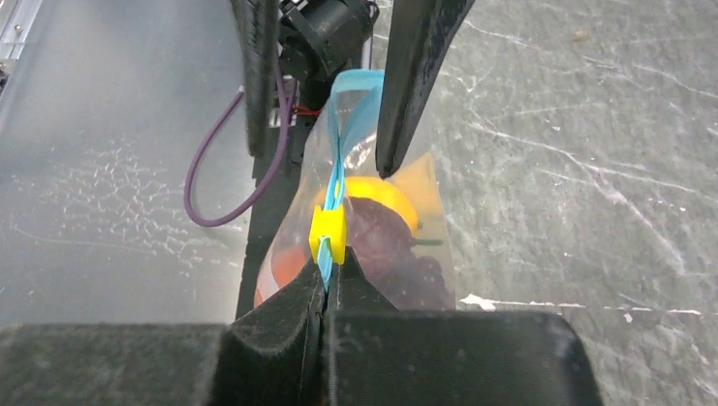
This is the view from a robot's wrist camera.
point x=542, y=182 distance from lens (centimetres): 44.5
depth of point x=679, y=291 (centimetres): 39.3
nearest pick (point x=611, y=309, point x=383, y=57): point x=611, y=309
